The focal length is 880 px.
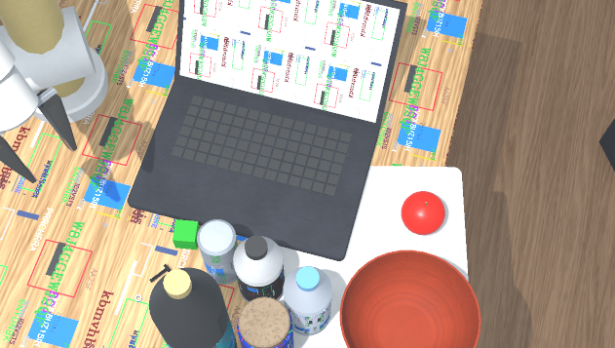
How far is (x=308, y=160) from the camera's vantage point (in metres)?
1.37

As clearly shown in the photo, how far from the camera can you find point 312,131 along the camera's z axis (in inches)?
54.92

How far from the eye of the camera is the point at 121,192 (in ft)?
4.48

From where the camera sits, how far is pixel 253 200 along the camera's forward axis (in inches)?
52.98

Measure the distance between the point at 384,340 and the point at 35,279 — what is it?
0.52m

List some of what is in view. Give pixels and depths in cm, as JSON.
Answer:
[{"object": "bowl", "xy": [409, 319], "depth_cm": 127.4}, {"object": "cube", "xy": [185, 234], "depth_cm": 130.0}, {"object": "jar", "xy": [266, 334], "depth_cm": 112.0}]

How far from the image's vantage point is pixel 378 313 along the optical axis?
1.28 meters

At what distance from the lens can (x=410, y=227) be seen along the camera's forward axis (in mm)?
1301

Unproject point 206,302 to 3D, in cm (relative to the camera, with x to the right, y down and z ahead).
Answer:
(-11.8, 14.9, 102.1)

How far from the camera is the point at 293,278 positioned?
116.1 centimetres

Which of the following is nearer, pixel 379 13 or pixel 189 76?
pixel 379 13

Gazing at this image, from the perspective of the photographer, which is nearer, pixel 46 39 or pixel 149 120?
pixel 46 39

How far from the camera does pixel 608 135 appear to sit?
7.643 ft

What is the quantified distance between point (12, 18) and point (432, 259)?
67.7cm

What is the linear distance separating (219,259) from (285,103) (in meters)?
0.33

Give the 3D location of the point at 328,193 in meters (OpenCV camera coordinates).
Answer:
(0.033, 0.030, 1.349)

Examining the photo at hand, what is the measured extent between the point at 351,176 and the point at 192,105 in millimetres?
282
